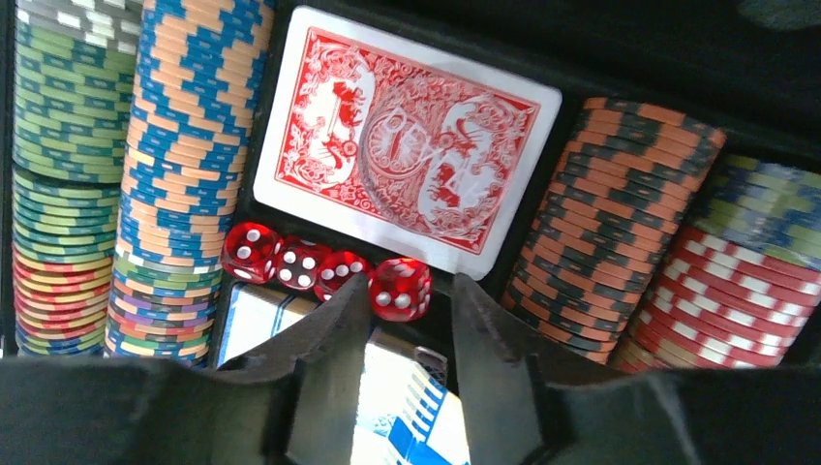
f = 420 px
| fingertip distance (the blue-boxed deck at (x=426, y=407)) | 1.8 inches |
| the red-backed card deck at (x=407, y=136) from gripper fingertips | 2.0 inches |
